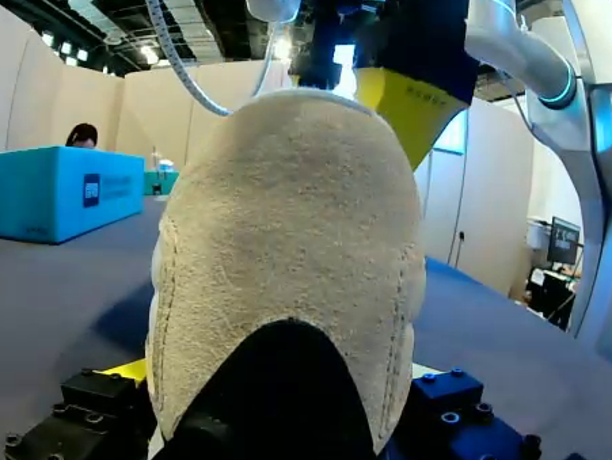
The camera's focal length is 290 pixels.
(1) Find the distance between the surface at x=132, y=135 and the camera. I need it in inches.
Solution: Looks like 89.7 inches.
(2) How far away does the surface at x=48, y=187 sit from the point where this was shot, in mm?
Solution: 270 millimetres or so.
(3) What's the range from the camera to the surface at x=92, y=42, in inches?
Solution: Its depth is about 120.5 inches.
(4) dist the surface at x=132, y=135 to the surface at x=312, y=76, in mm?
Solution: That's roughly 2814 millimetres.
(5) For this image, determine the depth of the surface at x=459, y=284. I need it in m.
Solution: 0.377 metres or so.
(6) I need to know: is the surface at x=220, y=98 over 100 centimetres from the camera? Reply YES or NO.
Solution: YES.
